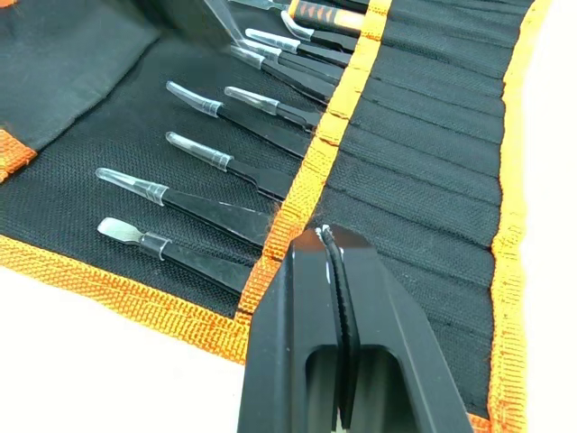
Is the spot at pixel (336, 262) nearer than 10 centimetres to the camera or not?
Yes.

Where along the depth axis is the spot at pixel (338, 297), counting from the camera (cm)?
6.7 centimetres.

Which one is closer to the lens, the spot at pixel (16, 73) or the spot at pixel (209, 244), in this image?
The spot at pixel (209, 244).

How much farther away does the spot at pixel (137, 69) sit than the spot at pixel (331, 289) (cm)?
7.4 centimetres.

Is the gap between the camera and the spot at pixel (156, 41) smaller than 9 centimetres?
No.

Measure the spot at pixel (336, 262) to the spot at pixel (331, 289), straight line. Answer in cm.
0.8 centimetres.

Distance, the spot at pixel (16, 73) to the spot at pixel (137, 69) (cm)?
4.2 centimetres.

